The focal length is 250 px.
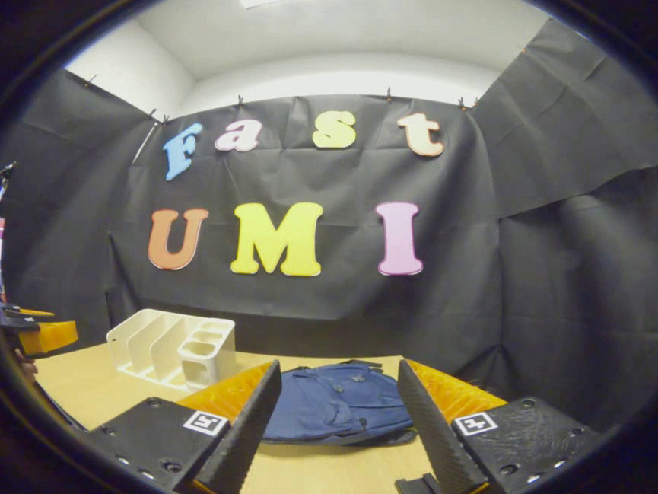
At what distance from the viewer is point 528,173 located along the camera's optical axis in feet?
2.026

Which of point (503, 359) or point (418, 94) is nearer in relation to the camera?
point (503, 359)

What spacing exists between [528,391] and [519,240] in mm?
620

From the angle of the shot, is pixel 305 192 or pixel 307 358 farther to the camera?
pixel 305 192

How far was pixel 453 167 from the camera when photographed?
0.873m

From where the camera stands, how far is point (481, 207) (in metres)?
0.823

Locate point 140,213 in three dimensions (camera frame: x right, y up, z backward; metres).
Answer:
(-0.940, 0.223, -0.980)

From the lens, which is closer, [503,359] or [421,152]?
[503,359]

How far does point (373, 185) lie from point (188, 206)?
2.655 ft

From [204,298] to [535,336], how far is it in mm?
1233

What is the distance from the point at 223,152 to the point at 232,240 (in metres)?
0.503

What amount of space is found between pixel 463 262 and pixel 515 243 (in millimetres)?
219

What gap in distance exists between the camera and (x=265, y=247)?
93.5 centimetres

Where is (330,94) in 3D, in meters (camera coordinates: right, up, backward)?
(0.002, 0.907, -1.084)

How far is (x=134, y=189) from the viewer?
1006 mm

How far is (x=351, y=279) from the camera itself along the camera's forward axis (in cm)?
87.6

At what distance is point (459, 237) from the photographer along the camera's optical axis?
84.7cm

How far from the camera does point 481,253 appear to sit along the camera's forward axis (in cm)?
80.3

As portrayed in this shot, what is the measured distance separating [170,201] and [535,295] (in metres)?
1.529

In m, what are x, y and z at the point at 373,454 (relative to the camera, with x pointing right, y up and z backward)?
(0.082, -0.438, -0.305)

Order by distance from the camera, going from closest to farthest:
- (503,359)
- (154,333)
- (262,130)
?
(154,333) → (503,359) → (262,130)

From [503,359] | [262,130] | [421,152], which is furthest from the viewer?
[262,130]

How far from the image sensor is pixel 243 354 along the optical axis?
845 mm
